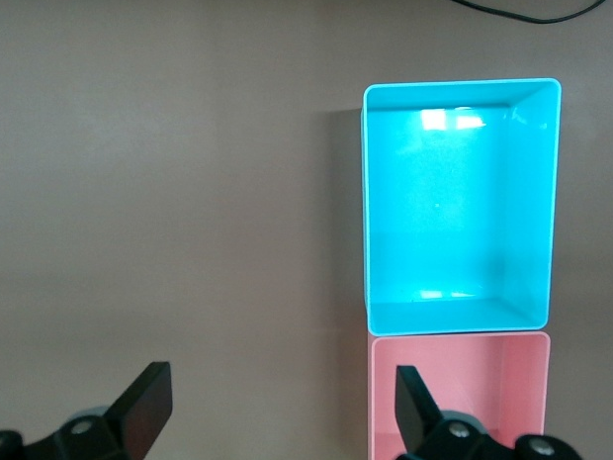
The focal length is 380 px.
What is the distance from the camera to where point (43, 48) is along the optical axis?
56.0 cm

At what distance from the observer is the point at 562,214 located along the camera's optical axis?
1.909 ft

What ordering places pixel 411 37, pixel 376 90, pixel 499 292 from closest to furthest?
pixel 376 90
pixel 411 37
pixel 499 292

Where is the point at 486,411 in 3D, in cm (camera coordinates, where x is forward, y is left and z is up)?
(62.9, -30.2, -30.4)

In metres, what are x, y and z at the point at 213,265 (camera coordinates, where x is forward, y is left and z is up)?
(0.600, 0.146, -0.056)

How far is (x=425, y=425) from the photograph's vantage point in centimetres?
11.2

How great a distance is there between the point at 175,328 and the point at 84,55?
43.2 cm

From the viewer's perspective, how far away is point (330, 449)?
64.1 centimetres

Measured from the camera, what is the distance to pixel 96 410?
2.083 feet

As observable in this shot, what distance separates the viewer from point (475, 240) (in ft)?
1.936

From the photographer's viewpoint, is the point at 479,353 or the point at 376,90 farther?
the point at 479,353

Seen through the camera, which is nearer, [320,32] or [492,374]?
[320,32]

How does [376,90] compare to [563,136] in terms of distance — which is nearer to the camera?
[376,90]

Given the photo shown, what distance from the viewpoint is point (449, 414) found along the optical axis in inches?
24.78

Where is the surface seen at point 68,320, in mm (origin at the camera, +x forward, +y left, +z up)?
(615, 383, -145)

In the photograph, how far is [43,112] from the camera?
1.875 feet

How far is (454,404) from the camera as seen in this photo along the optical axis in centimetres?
62.8

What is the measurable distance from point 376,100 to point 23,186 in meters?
0.543

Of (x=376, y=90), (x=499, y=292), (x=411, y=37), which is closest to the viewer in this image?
(x=376, y=90)

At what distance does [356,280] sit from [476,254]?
0.628 ft

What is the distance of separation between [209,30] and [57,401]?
640 millimetres

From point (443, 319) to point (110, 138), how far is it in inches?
21.95

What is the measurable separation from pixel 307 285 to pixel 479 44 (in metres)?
0.438
